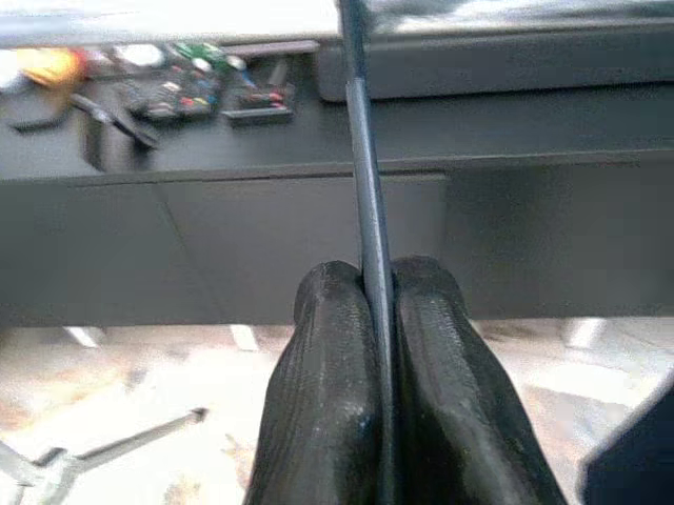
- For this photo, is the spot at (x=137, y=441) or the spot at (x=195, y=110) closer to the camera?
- the spot at (x=195, y=110)
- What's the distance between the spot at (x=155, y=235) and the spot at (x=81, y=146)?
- 156 mm
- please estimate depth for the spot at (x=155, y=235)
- 610 mm
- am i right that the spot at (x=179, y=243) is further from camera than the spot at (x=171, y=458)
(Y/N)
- N
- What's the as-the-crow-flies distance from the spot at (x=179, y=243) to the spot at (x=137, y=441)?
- 389 mm
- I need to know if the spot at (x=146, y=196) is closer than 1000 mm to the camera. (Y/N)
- Y
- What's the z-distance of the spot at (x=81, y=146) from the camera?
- 590 mm
